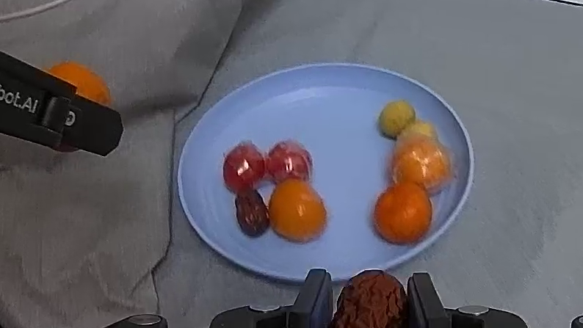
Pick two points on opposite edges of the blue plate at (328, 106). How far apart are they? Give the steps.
True size: about 19.9 cm
Opposite edges: (177, 179), (473, 165)
Size in pixels = sqrt((473 - 177)^2 + (179 - 165)^2) = 296 px
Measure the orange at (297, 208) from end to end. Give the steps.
True size: about 3.8 cm
Opposite edges: (297, 179), (297, 241)
Size in pixels = 241 - 179 = 62 px
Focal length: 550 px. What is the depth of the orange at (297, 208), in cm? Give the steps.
Depth = focal length * true size / size in pixels = 550 * 3.8 / 62 = 33.7 cm
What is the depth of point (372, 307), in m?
0.123
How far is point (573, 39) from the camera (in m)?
0.500
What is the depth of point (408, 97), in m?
0.419
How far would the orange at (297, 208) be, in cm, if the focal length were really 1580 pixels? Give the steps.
Depth = focal length * true size / size in pixels = 1580 * 3.8 / 62 = 96.8 cm
